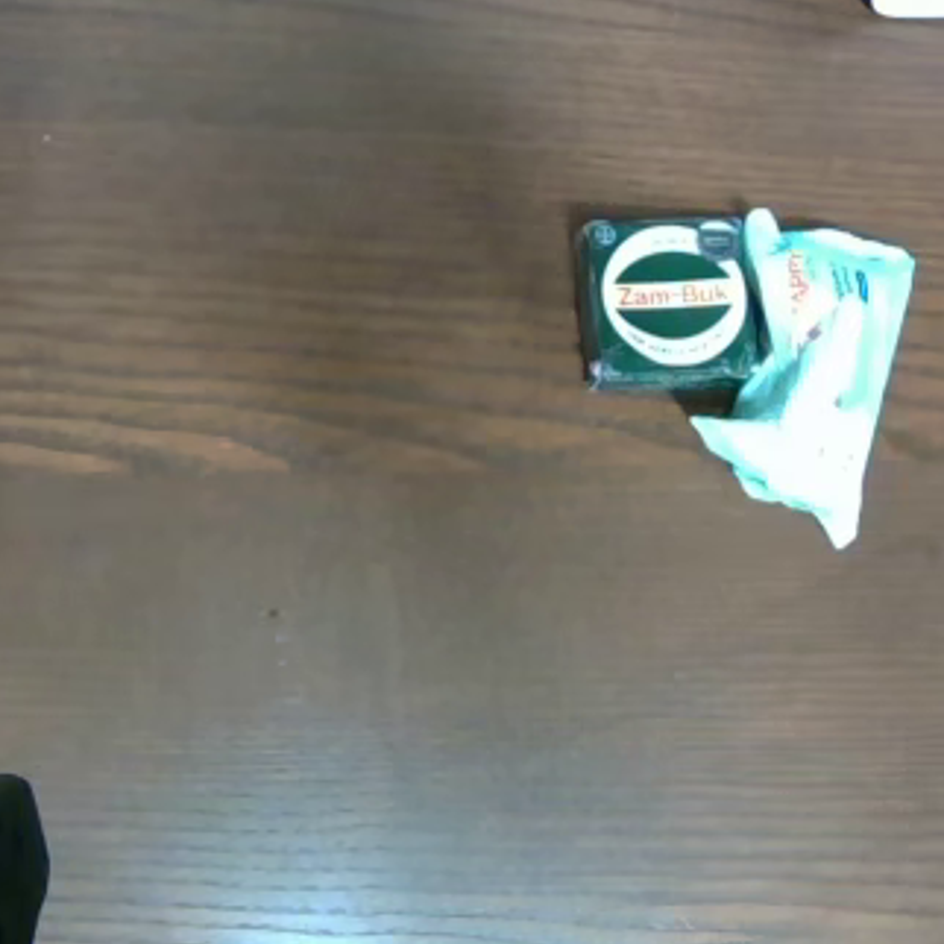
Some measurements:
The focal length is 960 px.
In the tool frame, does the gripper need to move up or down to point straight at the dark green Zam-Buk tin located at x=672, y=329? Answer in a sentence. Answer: Go down.
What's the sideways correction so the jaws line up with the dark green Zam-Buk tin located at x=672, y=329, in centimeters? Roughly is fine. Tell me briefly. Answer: 7 centimetres to the right, more or less.
